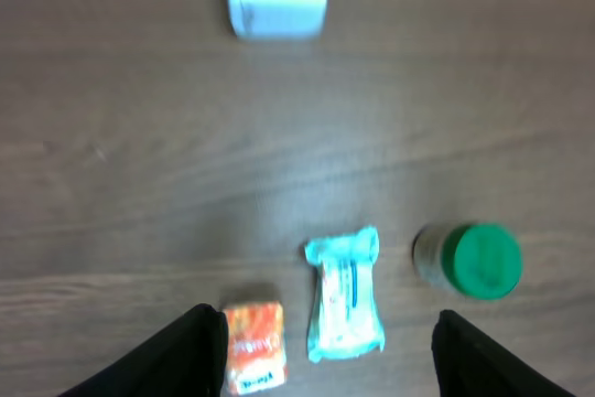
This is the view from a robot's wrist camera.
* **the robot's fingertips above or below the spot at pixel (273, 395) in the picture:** Above.
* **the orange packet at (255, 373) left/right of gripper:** Left.
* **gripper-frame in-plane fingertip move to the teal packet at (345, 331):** Right 2 cm and down 18 cm.
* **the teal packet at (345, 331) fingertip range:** 25 cm.
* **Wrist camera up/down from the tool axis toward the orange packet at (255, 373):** Down.
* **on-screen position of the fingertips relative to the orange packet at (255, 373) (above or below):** Above.
